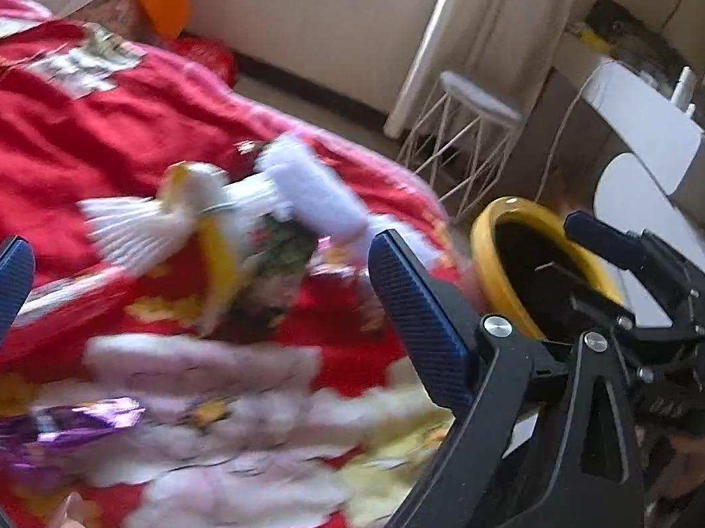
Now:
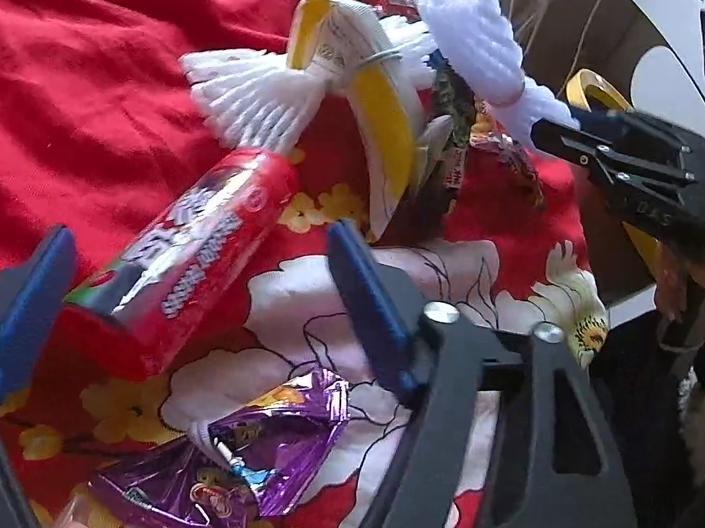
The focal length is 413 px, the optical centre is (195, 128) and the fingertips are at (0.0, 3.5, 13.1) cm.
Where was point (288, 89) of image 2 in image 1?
[155, 227]
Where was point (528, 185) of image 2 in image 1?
[363, 310]
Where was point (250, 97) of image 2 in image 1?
[123, 231]
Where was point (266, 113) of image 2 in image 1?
[134, 242]
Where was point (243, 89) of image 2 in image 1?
[119, 226]
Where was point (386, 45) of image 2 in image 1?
[220, 201]
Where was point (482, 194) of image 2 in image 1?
[318, 312]
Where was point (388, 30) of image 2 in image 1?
[237, 188]
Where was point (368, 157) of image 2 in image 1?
[207, 278]
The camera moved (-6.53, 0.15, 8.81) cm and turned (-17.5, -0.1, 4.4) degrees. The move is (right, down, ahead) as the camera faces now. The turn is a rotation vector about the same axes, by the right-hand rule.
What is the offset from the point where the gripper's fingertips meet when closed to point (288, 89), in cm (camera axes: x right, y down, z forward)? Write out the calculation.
Match in image 1: (155, 227)
Lens distortion: small
With the camera's turn undone = (155, 227) rotated by (17.5, 0.1, -4.4) degrees = (159, 102)
Parallax in x = 159 - 288 = -129 px
Pixels from centre = 159 - 195 = -36 px
Depth = (focal length * move right - pixels from centre * move ahead) / parallax = (413 * (-6.53) - (-36) * 8.81) / (-129) = (-2696.89 - (-317.16)) / (-129) = -2379.73 / (-129) = 18.4 cm
Right of the camera = (x - centre x) * depth / focal length = (288 - 195) * 18.4 / 413 = 4.1 cm
Down from the camera = (y - centre y) * depth / focal length = (89 - 128) * 18.4 / 413 = -1.7 cm
From the fingertips = (right, down, depth) - fingertips = (4.1, -1.7, 18.4) - (0.0, 3.5, 13.1) = (4.1, -5.2, 5.3) cm
Between the fingers? no
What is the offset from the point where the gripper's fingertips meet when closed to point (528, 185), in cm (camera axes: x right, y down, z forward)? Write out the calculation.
Match in image 1: (363, 310)
Lens distortion: too large to triangulate
Depth by eye: about 17.6 cm
Right of the camera: about 18.9 cm
Down from the camera: about 3.2 cm
From the fingertips = (right, down, depth) - fingertips = (18.9, 3.2, 17.6) - (0.0, 3.5, 13.1) = (18.9, -0.3, 4.5) cm
Between the fingers? no
